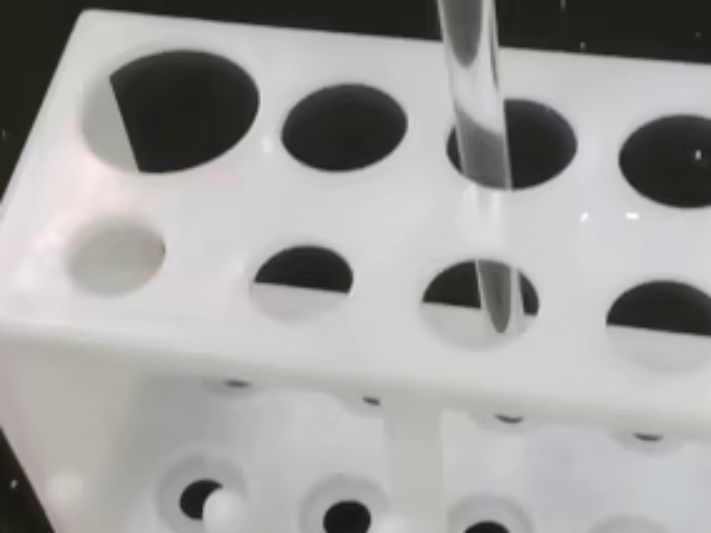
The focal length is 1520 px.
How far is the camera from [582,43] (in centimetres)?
38.3

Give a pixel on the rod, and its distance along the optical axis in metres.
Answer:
(459, 11), 0.211 metres

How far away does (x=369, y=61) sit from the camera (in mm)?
265

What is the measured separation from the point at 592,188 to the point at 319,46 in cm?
5.7

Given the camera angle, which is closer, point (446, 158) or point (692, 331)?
point (446, 158)

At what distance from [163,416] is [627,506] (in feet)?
0.321

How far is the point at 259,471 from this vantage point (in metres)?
0.313

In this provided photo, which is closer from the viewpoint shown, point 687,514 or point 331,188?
point 331,188

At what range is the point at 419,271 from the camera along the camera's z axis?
23.7cm

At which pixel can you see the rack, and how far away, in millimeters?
(564, 366), 224 millimeters

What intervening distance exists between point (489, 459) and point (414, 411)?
3.23 inches

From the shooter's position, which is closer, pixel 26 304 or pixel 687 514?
pixel 26 304

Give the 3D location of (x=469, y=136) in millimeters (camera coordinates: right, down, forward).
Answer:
(18, -20, 236)

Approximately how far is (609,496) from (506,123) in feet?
0.281

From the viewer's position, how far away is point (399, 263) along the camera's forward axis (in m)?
0.238

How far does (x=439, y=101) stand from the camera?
258 millimetres

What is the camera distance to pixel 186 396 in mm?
324

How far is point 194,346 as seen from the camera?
231 mm

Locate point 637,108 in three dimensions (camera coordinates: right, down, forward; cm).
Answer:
(4.7, -2.6, 25.3)
